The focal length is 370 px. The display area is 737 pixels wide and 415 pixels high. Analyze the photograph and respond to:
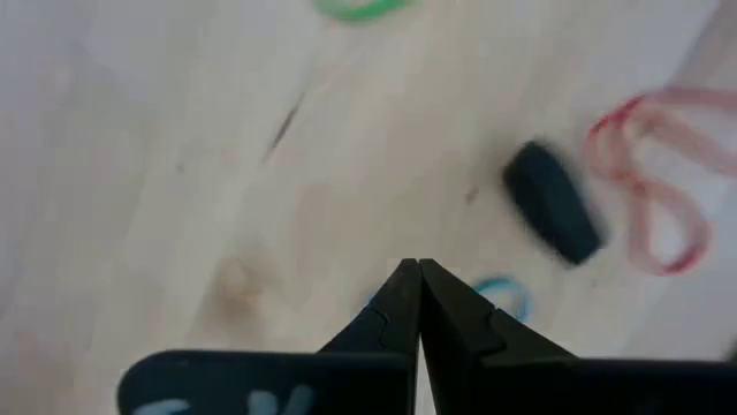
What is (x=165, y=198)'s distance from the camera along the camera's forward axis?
17.4cm

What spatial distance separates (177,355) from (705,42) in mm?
211

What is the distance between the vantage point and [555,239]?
0.154 m

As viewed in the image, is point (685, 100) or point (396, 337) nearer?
point (396, 337)

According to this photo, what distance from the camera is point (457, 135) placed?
0.534 feet

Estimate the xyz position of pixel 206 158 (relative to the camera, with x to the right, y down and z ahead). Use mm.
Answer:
(-76, -24, 170)

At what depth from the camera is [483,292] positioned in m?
0.173

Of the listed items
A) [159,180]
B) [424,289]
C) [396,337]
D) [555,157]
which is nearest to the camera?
[396,337]

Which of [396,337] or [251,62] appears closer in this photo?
[396,337]

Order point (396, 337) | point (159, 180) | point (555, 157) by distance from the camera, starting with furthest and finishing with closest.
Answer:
1. point (159, 180)
2. point (555, 157)
3. point (396, 337)

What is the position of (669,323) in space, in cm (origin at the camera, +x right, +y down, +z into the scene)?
(13.8, 5.2, 17.1)

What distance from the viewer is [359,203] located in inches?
6.68

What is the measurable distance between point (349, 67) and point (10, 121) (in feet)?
0.526

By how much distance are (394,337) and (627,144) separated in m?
0.152

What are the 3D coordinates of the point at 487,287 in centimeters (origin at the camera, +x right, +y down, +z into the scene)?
(5.4, 3.5, 17.2)

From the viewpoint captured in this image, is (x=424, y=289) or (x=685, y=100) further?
(x=685, y=100)

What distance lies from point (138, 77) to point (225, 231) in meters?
0.079

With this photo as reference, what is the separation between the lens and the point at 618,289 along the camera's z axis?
6.68 inches

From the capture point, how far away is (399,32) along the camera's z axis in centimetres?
15.7

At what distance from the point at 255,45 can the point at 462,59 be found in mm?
90

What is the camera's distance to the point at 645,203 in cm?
16.3

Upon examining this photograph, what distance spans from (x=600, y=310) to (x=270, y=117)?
0.575 feet

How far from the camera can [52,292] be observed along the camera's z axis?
0.185 metres
